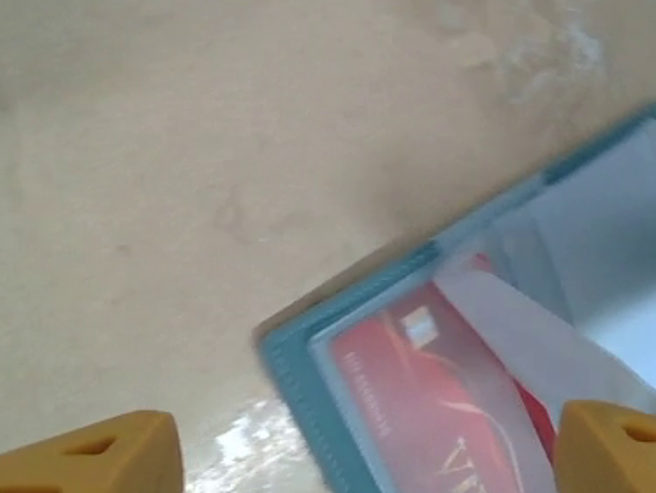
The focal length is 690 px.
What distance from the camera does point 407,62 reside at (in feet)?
0.629

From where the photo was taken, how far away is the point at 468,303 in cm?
20.0

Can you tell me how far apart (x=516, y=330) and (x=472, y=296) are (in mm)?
20

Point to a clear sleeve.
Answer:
(549, 349)

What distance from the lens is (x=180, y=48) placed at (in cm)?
17.0

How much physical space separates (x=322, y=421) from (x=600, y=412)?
0.401 ft

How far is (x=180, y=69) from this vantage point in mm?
171

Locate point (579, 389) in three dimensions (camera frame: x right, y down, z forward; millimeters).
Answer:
(59, 34, 162)

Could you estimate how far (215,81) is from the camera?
17.4cm

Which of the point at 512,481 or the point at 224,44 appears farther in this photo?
the point at 512,481

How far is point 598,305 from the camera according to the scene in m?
0.224

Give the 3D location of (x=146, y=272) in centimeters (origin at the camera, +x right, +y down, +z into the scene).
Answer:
(-4.6, 0.6, 17.7)

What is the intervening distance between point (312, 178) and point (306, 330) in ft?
0.138

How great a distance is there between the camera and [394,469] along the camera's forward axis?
0.212 meters

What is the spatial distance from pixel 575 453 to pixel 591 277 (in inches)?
5.77

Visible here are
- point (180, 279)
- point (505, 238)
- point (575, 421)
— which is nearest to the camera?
point (575, 421)

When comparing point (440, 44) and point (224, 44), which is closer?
point (224, 44)

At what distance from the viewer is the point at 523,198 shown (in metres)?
0.211

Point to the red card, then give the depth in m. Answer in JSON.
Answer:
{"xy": [444, 426], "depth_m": 0.216}
